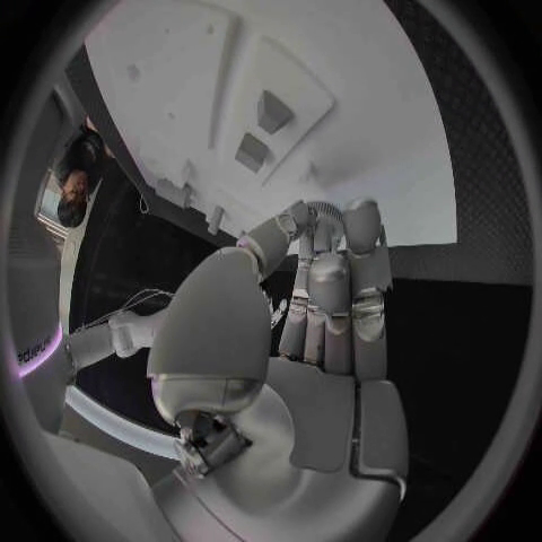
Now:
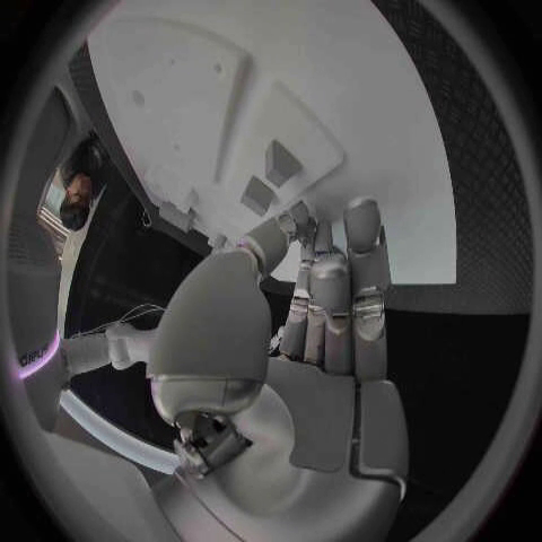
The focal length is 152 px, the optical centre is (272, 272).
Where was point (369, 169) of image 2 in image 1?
[361, 115]
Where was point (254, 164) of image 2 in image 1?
[247, 120]
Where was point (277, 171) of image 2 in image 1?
[268, 115]
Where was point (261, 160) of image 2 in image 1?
[254, 115]
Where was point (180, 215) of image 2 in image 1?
[176, 191]
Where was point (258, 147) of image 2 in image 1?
[250, 102]
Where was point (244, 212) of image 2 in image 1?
[239, 174]
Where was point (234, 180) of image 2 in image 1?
[228, 142]
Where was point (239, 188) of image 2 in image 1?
[234, 150]
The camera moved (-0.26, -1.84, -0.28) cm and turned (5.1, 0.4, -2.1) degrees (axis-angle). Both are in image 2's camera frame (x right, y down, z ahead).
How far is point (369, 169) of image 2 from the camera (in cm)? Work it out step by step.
Same point in image 1: (361, 115)
Lens distortion: too large to triangulate
Depth by eye ~ 7.3 cm
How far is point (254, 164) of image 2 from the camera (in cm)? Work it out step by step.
Same point in image 1: (247, 120)
Lens distortion: too large to triangulate
Depth by eye ~ 10.1 cm
